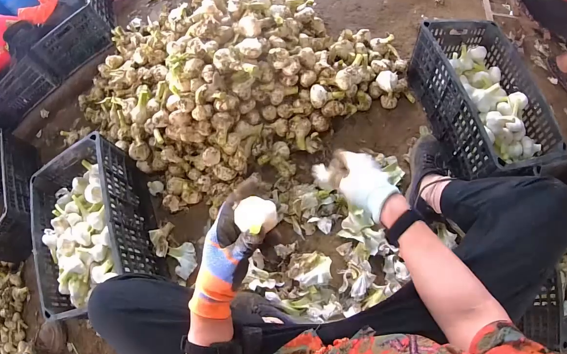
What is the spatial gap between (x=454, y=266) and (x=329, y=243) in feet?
1.350

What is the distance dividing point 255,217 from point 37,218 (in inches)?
25.96

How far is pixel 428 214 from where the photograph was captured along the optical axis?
0.619 metres

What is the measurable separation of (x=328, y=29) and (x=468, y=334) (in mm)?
955

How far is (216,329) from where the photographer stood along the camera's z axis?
0.340m

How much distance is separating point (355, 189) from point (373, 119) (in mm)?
476

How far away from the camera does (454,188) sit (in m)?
0.539

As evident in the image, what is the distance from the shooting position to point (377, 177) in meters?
0.440

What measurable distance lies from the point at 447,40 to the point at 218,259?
85.3cm

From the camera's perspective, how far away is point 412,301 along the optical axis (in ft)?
1.423

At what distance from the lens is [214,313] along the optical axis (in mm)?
342

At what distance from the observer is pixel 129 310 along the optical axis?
37.1 centimetres

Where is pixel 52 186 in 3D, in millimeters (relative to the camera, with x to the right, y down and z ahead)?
(-672, 17, 693)

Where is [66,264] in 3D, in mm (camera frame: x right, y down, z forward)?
(-507, 202, 554)

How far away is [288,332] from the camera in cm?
41.9

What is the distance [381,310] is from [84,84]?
1.220 metres

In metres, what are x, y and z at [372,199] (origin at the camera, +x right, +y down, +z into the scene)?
(0.130, 0.031, 0.423)

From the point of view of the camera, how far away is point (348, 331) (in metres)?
0.396
